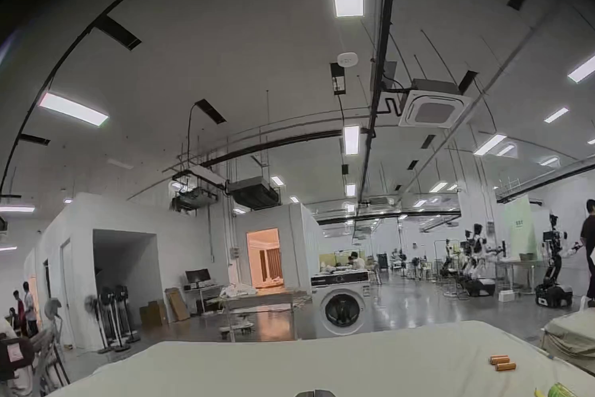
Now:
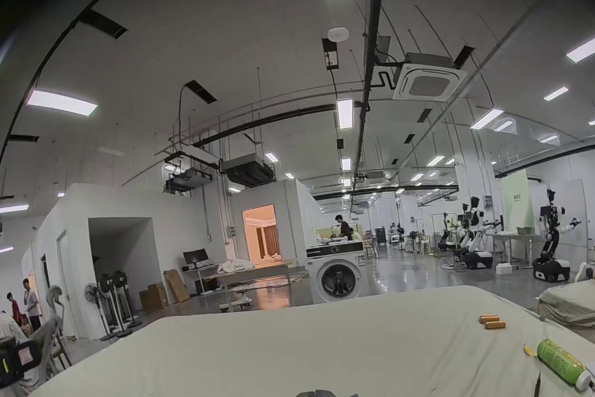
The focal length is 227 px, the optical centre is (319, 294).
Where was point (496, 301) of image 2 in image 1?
[504, 338]
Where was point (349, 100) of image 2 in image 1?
[355, 126]
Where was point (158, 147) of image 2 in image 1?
[166, 163]
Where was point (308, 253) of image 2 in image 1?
[313, 281]
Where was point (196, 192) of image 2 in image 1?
[202, 212]
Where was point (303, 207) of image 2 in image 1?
[306, 232]
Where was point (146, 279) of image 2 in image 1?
[147, 295]
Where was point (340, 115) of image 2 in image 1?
[346, 141]
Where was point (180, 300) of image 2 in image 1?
[180, 319]
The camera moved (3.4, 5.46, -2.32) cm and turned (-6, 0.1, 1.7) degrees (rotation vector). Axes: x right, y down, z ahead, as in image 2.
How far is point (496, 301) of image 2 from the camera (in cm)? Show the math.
Same point in image 1: (504, 338)
Lens distortion: too large to triangulate
Estimated depth ≈ 80.0 cm
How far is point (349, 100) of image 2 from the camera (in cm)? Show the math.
Same point in image 1: (355, 126)
Lens distortion: too large to triangulate
Estimated depth ≈ 307.6 cm
